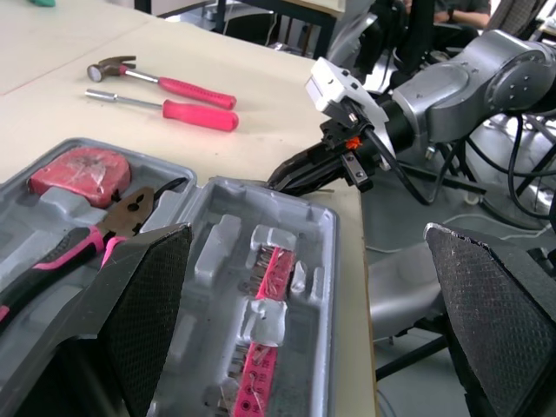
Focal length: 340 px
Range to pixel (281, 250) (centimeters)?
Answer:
Maybe 24.2 cm.
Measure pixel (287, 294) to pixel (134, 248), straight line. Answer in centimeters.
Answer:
Somewhere around 15.8 cm.
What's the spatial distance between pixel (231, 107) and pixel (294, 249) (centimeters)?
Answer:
My estimate is 25.4 cm.
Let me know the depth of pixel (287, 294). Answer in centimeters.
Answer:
Approximately 22.1 cm.
